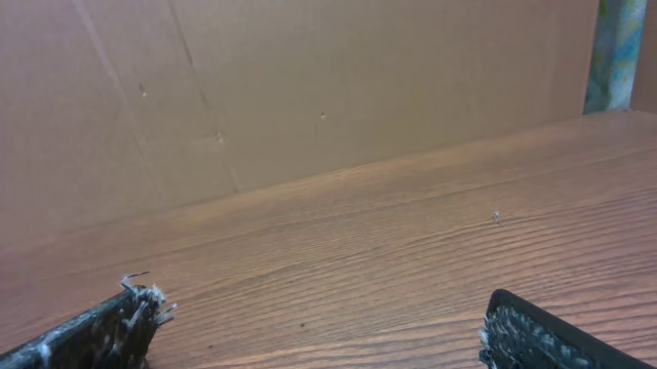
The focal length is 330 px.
The distance between the lens and pixel (140,163) is 62.1 cm.
The distance between the lens and pixel (330,156) is 62.9 cm.
The distance between the lens and pixel (29,135) is 59.0 cm.
The distance between the lens and pixel (48,126) is 58.5 cm.
The distance between the lens and pixel (640,146) is 47.3 cm.
